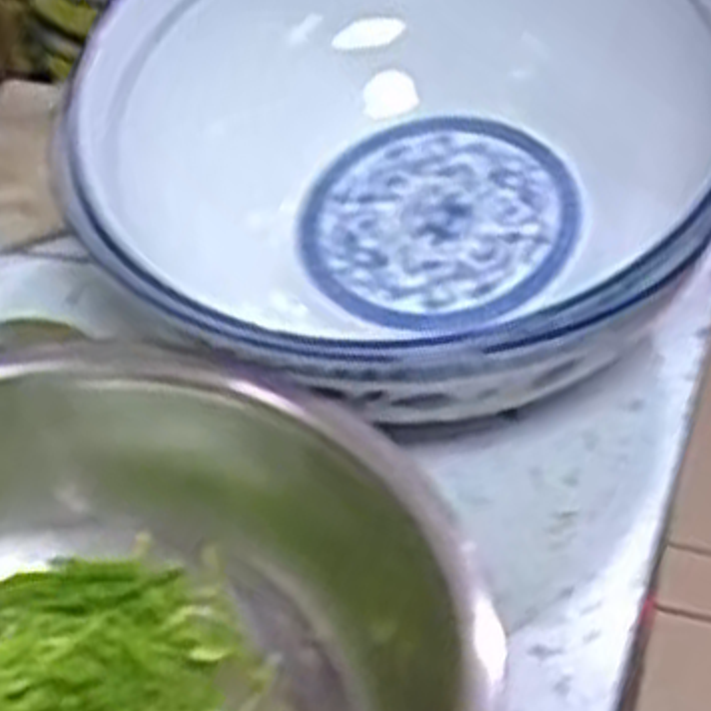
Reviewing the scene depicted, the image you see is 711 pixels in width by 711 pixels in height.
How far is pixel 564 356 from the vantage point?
0.72 metres

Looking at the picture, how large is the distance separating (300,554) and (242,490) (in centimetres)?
4.0

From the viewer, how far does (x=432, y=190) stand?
91.4cm

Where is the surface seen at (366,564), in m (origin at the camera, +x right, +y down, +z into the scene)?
(0.005, 0.095, 0.687)

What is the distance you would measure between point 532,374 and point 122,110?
0.29 m

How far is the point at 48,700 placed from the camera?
66.1 centimetres

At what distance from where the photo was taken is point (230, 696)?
0.70m

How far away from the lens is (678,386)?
84.3 cm

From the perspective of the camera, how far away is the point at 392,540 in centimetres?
68.1

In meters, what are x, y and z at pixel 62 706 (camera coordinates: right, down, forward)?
(-0.127, 0.153, 0.661)

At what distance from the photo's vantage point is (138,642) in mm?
714

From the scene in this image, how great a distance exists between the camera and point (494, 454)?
0.80 metres

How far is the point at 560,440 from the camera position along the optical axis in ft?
2.64

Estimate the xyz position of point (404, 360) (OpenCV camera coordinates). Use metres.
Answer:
(0.022, 0.003, 0.691)
